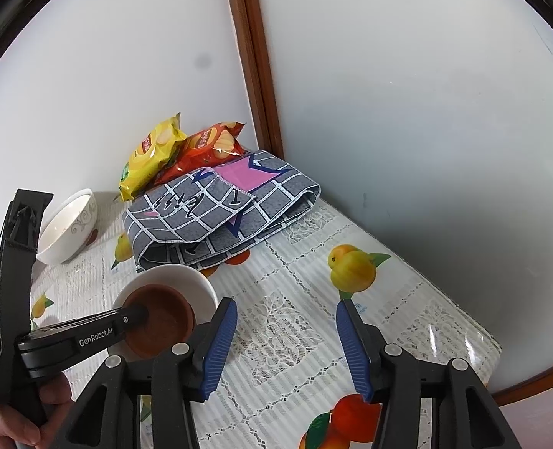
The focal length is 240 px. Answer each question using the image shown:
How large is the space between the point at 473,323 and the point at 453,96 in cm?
26.9

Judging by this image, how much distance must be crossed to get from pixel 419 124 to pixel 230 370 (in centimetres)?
37.9

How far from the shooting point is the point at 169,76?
42.5cm

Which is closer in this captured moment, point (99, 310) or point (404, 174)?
point (99, 310)

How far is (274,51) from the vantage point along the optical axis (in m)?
0.43

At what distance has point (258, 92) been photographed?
52.6cm

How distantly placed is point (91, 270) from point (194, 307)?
25.8cm

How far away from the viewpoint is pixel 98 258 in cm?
32.5

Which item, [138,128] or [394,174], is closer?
[394,174]

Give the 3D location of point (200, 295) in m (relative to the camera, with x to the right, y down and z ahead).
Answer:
(-0.071, 0.065, 0.204)

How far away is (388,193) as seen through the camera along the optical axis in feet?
1.27

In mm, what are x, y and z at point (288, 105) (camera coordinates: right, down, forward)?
(24, -281, 509)

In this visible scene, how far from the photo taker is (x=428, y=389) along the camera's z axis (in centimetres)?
5.4

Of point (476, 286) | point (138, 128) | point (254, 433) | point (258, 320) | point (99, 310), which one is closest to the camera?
point (254, 433)

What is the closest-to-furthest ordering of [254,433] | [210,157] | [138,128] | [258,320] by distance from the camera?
[254,433], [258,320], [210,157], [138,128]

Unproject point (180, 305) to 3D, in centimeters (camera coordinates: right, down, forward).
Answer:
(-8.9, 7.2, 19.5)

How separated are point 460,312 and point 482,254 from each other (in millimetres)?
136

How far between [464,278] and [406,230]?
14.0 cm

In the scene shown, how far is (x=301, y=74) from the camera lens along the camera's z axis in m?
0.41

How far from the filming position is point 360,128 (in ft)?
1.21

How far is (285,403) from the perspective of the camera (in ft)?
0.52

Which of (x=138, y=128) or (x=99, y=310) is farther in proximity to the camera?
(x=138, y=128)

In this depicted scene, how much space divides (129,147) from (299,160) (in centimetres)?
42.2
